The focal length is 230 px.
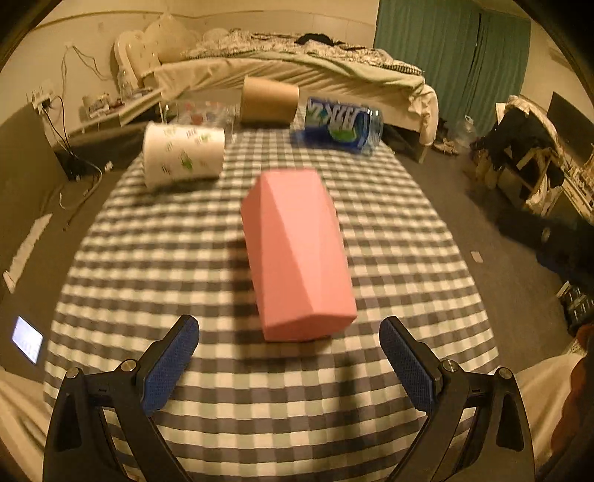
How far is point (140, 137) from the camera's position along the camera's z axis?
21.81 inches

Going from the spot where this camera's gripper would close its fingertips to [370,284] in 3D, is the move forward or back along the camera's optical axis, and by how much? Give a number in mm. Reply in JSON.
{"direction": "forward", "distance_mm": 32}

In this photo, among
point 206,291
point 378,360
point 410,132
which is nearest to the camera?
point 378,360

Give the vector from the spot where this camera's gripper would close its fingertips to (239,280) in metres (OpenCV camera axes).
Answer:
(-0.034, -0.016, 0.027)

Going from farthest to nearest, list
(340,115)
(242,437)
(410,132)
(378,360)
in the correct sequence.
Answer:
1. (410,132)
2. (340,115)
3. (378,360)
4. (242,437)

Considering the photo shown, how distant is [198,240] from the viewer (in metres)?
0.177

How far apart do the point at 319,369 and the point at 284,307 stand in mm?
55

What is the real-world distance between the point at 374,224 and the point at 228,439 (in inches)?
8.10

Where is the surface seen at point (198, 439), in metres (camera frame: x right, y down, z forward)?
(-0.050, 0.104, 0.089)

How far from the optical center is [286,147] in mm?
285

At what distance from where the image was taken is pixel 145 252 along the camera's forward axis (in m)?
0.165

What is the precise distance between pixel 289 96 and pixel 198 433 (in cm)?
39.7

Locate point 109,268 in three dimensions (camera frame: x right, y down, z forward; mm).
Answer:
(-152, 12, 150)

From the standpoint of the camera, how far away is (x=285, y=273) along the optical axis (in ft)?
0.349

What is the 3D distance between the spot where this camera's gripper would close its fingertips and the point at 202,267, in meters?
0.075

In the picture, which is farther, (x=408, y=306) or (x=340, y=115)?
(x=340, y=115)

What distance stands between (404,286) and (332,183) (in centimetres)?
13.5

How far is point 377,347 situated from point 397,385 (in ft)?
0.099

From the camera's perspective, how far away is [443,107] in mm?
2160

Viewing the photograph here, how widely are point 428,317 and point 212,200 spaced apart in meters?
0.216

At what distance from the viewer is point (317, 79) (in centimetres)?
102.0

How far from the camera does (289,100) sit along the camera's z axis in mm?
291

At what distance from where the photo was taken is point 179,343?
0.290 ft

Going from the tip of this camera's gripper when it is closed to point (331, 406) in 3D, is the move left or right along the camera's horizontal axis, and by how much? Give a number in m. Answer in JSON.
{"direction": "right", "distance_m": 0.025}

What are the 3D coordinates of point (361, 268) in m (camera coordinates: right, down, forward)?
(0.056, 0.011, 0.171)

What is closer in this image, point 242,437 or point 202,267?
point 242,437

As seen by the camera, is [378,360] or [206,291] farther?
[206,291]
